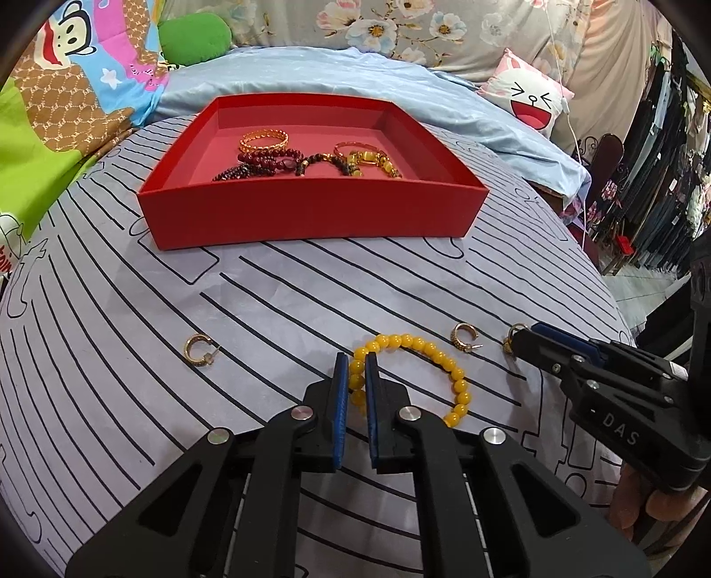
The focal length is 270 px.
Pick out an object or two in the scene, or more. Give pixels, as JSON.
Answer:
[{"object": "yellow bead bracelet", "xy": [462, 396]}]

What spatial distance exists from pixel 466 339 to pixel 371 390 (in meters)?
0.09

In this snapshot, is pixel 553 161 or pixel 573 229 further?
pixel 573 229

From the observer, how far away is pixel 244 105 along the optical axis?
27.1 cm

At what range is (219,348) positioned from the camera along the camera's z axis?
128 mm

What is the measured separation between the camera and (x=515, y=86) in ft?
2.50

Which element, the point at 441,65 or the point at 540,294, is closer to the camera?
the point at 540,294

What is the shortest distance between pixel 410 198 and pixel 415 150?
0.458 ft

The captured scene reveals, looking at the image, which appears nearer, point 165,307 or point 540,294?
point 165,307

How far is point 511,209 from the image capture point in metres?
0.27

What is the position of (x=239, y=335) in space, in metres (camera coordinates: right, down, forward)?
(-0.062, 0.025, 0.135)

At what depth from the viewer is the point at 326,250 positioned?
0.18m

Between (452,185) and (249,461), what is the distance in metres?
0.18

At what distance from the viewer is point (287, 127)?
0.30 m

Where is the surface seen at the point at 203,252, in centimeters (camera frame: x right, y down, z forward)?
(-10.2, -2.5, 16.2)

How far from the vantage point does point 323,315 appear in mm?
152

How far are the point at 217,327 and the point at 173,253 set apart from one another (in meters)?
0.07

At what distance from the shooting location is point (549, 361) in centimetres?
11.8
